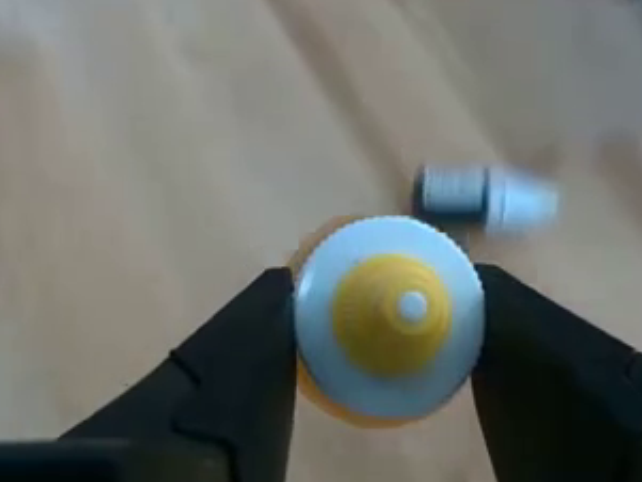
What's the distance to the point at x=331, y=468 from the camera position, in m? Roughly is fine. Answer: 0.23
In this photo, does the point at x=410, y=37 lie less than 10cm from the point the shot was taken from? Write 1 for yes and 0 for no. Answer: 0
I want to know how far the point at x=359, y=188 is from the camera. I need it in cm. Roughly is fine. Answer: 25
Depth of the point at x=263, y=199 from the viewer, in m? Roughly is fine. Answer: 0.25
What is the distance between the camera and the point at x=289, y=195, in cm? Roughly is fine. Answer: 25
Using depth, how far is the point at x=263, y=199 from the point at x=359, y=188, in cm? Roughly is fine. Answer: 3
